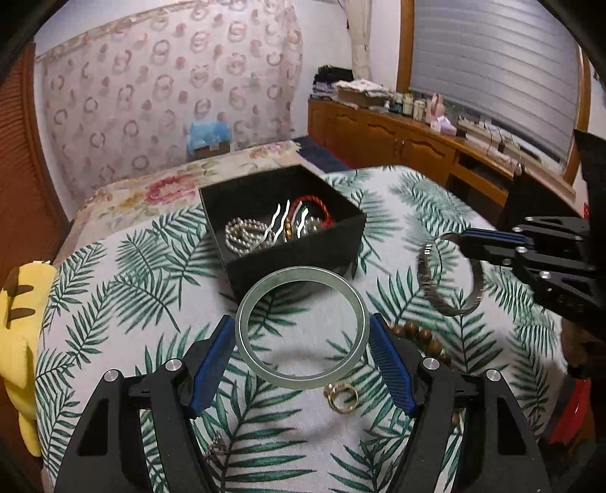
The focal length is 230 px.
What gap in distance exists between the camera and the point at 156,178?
102.9 centimetres

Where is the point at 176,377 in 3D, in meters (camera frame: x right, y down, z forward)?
(-0.044, 0.042, 0.065)

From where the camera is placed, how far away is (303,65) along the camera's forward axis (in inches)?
63.38

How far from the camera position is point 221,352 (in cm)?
9.2

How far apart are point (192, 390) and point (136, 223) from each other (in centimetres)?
95.0

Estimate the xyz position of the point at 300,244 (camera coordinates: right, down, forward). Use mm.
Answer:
(-2, -10, 177)

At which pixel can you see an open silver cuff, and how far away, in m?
[447,273], 0.226 m

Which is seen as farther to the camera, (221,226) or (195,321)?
(221,226)

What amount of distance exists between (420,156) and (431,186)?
40.90 inches

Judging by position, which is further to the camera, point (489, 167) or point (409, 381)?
point (489, 167)

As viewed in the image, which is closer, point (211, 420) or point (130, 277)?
point (211, 420)

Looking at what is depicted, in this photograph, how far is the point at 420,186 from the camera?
1.218 ft

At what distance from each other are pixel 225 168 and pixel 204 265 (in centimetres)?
102.5

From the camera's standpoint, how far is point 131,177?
4.980 feet

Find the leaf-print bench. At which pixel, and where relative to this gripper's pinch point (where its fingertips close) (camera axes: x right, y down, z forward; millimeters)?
(114, 303), offset (-198, 13, 52)

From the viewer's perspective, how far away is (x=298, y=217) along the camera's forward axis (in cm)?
25.4

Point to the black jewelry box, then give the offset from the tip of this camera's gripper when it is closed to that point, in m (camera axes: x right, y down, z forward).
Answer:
[292, 228], offset (-0.010, -0.066, 0.110)

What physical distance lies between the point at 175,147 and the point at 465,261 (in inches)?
82.40

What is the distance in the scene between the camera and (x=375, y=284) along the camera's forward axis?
0.215 meters

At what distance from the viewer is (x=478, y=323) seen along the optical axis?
17.8 cm

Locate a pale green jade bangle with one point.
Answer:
(302, 326)
